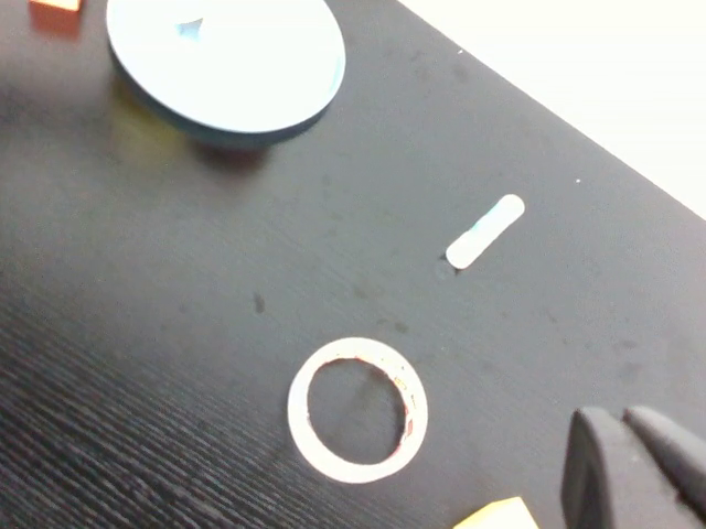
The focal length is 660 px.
Judging by eye, the spot at pixel (649,324) is 567 millimetres from the camera.
The real-world distance between the spot at pixel (649,324) and the spot at pixel (330,439) is approximately 306 millimetres.
The camera sees the spot at pixel (552,184) at a depth of 595 millimetres.
The Euclidean distance from the spot at pixel (563,271) to the spot at pixel (110,218) measures 357 millimetres.
